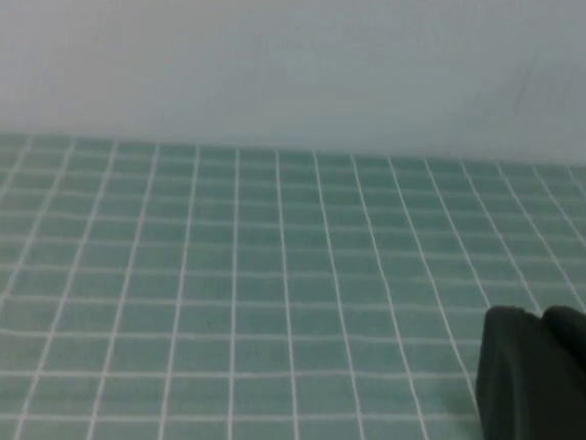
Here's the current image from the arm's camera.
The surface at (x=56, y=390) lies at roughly 45.7 cm from the camera.
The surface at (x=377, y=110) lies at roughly 74.6 cm from the camera.
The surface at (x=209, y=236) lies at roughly 62.1 cm from the camera.
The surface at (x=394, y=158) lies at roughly 77.6 cm from the camera.
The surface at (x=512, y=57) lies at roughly 70.4 cm from the camera.
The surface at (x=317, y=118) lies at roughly 75.2 cm from the camera.
